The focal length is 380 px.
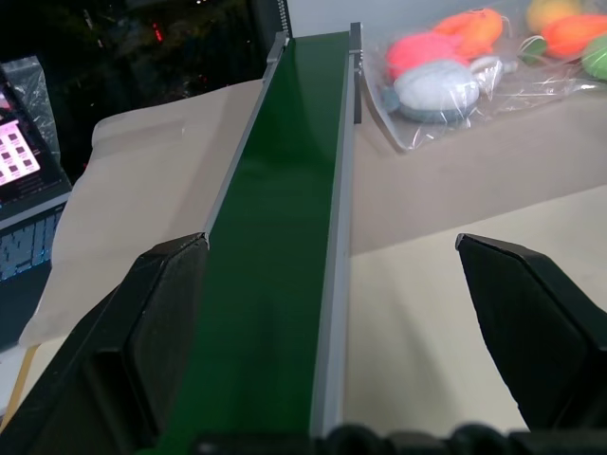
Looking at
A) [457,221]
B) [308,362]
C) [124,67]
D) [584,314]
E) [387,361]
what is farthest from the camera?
[124,67]

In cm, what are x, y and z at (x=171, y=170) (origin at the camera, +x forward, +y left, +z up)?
(43.2, 15.4, 6.9)

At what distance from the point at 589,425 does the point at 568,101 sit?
0.443 m

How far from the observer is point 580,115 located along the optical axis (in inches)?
14.80

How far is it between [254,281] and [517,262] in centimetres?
13.8

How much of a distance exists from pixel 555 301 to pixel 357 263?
0.714 ft

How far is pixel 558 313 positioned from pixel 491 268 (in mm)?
23

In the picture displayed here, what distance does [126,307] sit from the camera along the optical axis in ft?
0.213

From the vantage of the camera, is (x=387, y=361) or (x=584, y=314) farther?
(x=387, y=361)

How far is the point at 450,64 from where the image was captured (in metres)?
0.396

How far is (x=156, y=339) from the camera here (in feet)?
0.222

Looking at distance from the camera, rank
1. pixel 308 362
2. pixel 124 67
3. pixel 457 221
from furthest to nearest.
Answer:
pixel 124 67 > pixel 457 221 > pixel 308 362

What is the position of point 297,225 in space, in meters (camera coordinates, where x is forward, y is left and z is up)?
(0.221, 0.004, 0.002)

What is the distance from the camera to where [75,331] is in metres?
0.063

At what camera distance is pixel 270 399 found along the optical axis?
0.486ft

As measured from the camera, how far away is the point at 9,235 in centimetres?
50.8

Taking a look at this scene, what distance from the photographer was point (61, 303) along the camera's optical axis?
315mm

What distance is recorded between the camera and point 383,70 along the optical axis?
0.448 meters

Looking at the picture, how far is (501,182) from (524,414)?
294 millimetres

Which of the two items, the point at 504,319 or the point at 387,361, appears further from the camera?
the point at 387,361

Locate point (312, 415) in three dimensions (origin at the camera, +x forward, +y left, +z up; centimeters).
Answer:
(14.1, -0.3, -7.1)

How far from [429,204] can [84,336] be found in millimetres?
299

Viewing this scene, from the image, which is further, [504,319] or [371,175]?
[371,175]
